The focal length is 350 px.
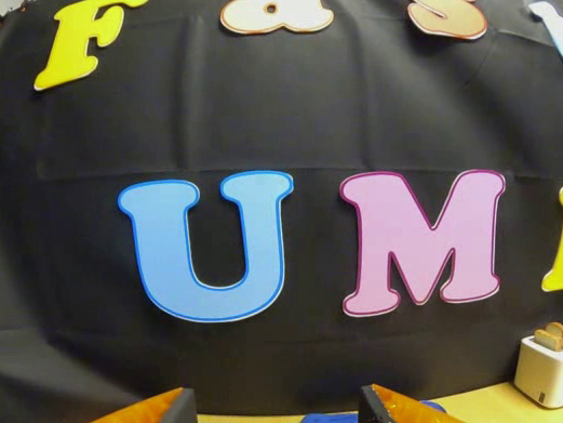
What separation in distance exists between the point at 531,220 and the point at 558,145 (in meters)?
0.24

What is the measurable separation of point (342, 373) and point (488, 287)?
15.33 inches

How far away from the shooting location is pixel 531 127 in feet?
2.13

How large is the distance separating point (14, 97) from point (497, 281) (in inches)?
48.70

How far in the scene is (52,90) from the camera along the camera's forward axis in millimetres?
631

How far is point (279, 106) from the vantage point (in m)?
0.63

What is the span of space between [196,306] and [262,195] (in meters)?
0.27

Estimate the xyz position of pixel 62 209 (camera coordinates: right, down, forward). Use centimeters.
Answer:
(-45.9, -1.3, 63.2)

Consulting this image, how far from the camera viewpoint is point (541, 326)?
68.1 cm

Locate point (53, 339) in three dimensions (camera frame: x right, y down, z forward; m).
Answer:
(-0.538, 0.326, 0.641)

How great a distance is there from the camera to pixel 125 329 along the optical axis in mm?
655

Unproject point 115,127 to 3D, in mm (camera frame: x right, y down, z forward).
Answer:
(-333, -197, 631)

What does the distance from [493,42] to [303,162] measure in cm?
61.1

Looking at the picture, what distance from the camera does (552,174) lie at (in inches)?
25.66

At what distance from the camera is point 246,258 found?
0.63 meters

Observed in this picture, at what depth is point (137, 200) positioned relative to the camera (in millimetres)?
623

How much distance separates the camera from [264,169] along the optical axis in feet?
2.07

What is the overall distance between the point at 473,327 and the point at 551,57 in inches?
33.76
